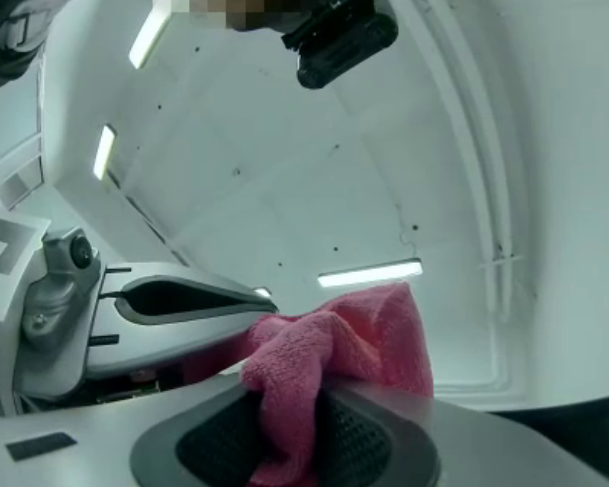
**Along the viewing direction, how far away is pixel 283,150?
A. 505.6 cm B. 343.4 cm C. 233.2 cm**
C

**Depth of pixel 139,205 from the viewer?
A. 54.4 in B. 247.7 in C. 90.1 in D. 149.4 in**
D

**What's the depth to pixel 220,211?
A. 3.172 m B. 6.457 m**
A

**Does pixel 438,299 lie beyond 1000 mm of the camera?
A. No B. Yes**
B

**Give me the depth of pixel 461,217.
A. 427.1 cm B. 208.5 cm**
B

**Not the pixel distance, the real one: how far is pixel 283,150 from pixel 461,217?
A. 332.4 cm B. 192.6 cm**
B

